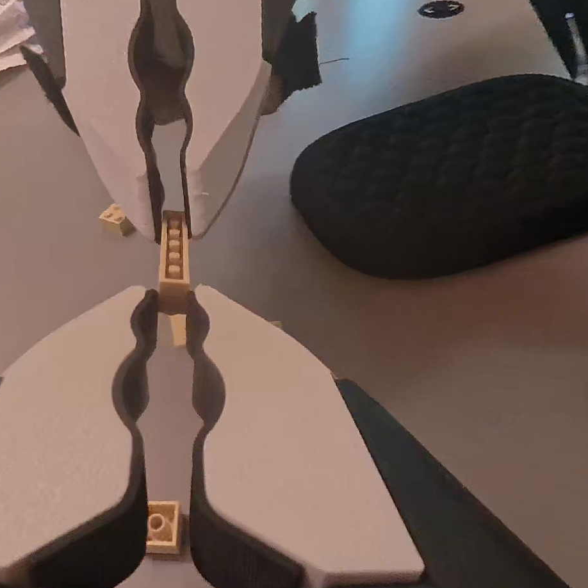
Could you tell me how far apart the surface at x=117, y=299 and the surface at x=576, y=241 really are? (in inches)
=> About 9.8 inches.
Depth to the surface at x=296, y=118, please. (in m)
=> Around 0.387 metres.
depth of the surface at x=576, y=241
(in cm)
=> 29.3 centimetres or so.
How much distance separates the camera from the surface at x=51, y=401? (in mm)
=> I'd estimate 80 millimetres.
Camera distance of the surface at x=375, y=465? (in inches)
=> 3.2 inches or so.
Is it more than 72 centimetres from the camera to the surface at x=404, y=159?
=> No
